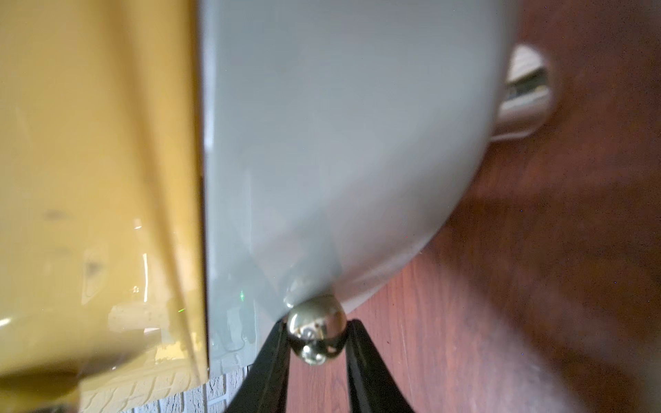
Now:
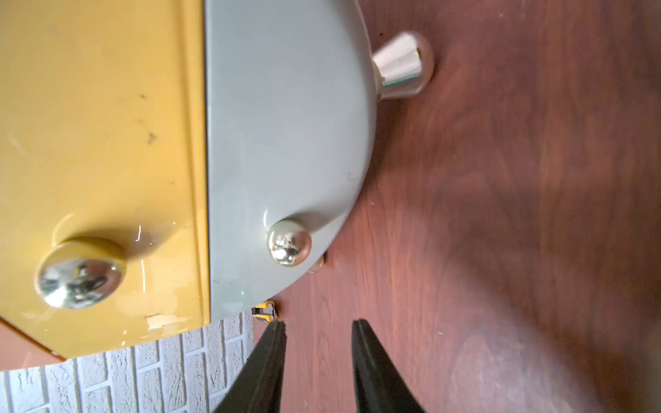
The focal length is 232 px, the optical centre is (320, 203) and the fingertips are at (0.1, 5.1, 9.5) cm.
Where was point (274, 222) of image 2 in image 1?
[299, 302]
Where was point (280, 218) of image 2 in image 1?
[307, 297]
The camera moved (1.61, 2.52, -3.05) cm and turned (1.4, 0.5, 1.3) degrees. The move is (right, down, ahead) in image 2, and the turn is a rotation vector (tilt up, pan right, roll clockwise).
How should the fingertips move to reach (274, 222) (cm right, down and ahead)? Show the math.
Match in image 1: (299, 302)
Lens distortion: small
Without the rotation = (299, 302) rotated by (-1.4, -0.5, -1.3) degrees = (299, 309)
Shift in y = 309 - 222 = 87 px
Pixels from centre = 309 - 203 = 106 px
Depth = (focal length × move down - pixels from centre × move ahead) / shift = (232 × 2.52 - 106 × (-3.05)) / 87 = (584.64 - (-323.3)) / 87 = 907.94 / 87 = 10.4 cm
Right of the camera = (x - centre x) × depth / focal length = (274 - 320) × 10.4 / 232 = -2.1 cm
Down from the camera = (y - centre y) × depth / focal length = (222 - 203) × 10.4 / 232 = 0.9 cm
From the fingertips = (right, down, depth) - fingertips = (-2.1, 0.9, 10.4) - (0.1, 5.1, 9.5) = (-2.2, -4.2, 0.9) cm
Would closing now pinch that exact spot? no
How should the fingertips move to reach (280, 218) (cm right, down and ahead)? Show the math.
Match in image 1: (307, 297)
Lens distortion: small
Without the rotation = (307, 297) rotated by (-1.4, -0.5, -1.3) degrees = (307, 304)
Shift in y = 304 - 218 = 86 px
Pixels from centre = 304 - 203 = 101 px
Depth = (focal length × move down - pixels from centre × move ahead) / shift = (232 × 2.52 - 101 × (-3.05)) / 86 = (584.64 - (-308.05)) / 86 = 892.69 / 86 = 10.4 cm
Right of the camera = (x - centre x) × depth / focal length = (280 - 320) × 10.4 / 232 = -1.8 cm
Down from the camera = (y - centre y) × depth / focal length = (218 - 203) × 10.4 / 232 = 0.7 cm
From the fingertips = (right, down, depth) - fingertips = (-1.8, 0.7, 10.4) - (0.1, 5.1, 9.5) = (-1.9, -4.4, 0.9) cm
Would closing now pinch that exact spot? no
